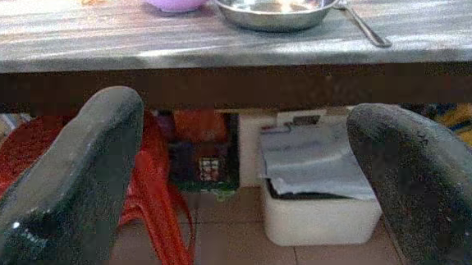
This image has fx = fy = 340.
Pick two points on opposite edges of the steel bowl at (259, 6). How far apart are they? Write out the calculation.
Real span ≈ 12.8 cm
Edges: (218, 6), (333, 6)
Apparent span = 333 - 218 = 115 px
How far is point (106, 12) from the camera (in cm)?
45.8
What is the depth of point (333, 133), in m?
0.91
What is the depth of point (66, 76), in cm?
35.5
